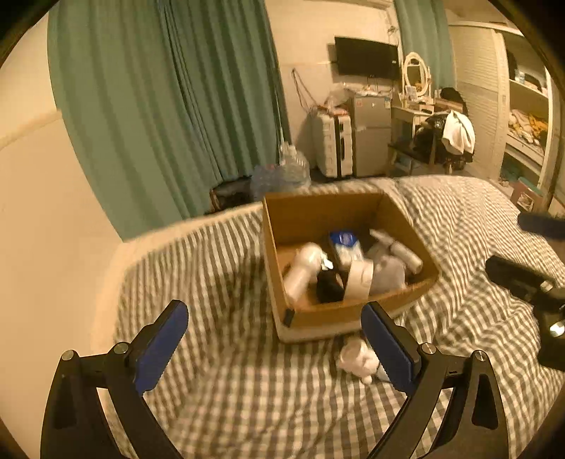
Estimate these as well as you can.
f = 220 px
**Question:** In this image, which is closer: the spot at pixel (165, 292) or the spot at pixel (428, 387)?
**Answer:** It's the spot at pixel (428, 387).

**Question:** Which one is more in the foreground, the spot at pixel (410, 190) or the spot at pixel (176, 379)?
**Answer:** The spot at pixel (176, 379) is closest.

**Question:** What distance is the spot at pixel (341, 185) from the camera at?
**Answer:** Depth: 21.9 inches.

**Question:** For this image, determine the depth of the spot at pixel (386, 302).
**Answer:** Somewhere near 8.8 inches.

**Question:** Estimate how far from the lens the spot at pixel (177, 259) is.
**Answer:** Estimated at 18.1 inches.

**Question:** How far would I have to move to get from the spot at pixel (386, 302) to the spot at pixel (177, 259) in a straight line?
**Answer:** About 16.9 inches.

